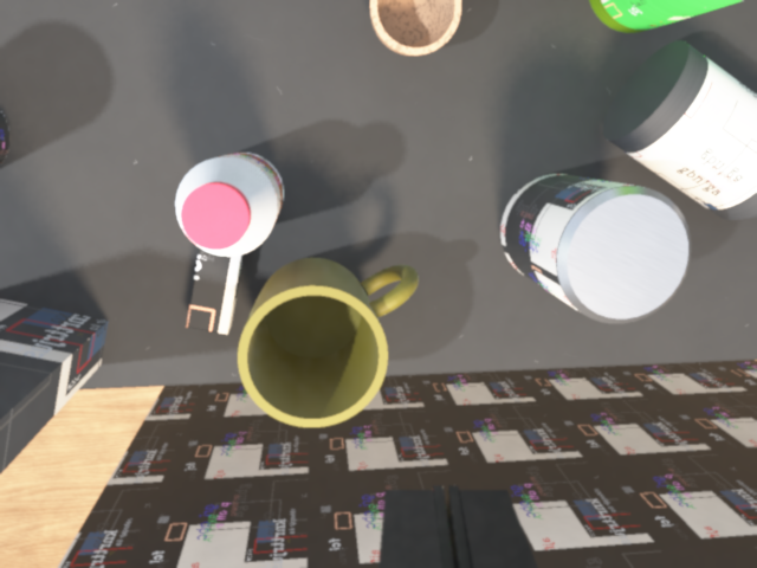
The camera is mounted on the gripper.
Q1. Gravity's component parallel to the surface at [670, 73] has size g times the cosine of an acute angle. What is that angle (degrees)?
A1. about 0 deg

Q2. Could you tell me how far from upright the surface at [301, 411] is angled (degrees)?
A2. about 1 deg

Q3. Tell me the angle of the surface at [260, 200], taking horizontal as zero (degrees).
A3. about 65 deg

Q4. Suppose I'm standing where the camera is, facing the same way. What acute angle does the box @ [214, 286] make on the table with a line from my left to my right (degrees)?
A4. about 77 deg

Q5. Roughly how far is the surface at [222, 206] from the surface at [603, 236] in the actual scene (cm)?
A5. about 19 cm

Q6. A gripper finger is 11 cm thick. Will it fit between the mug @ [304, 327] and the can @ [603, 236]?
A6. no

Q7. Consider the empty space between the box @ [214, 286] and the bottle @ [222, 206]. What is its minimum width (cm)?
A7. about 1 cm

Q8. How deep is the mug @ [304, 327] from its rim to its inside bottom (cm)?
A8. about 9 cm

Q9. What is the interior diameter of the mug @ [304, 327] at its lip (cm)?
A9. about 7 cm

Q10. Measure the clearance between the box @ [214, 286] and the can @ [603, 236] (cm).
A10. about 17 cm

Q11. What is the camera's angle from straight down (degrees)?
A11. about 15 deg

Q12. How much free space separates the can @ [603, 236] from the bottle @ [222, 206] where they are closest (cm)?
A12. about 15 cm

